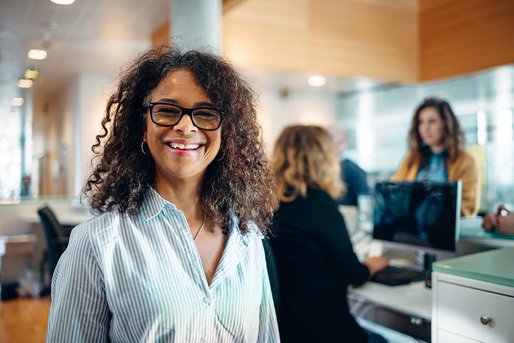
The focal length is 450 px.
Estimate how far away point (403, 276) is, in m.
2.105
